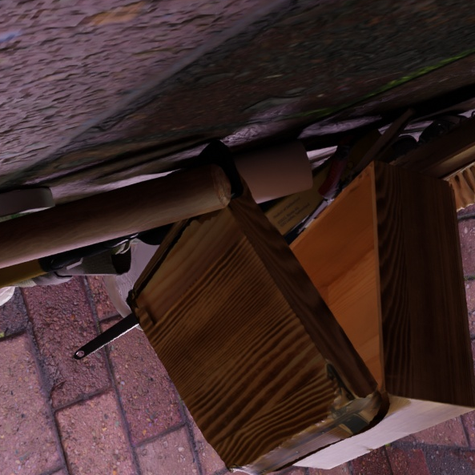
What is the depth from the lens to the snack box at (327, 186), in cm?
89.4
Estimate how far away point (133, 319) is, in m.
0.970
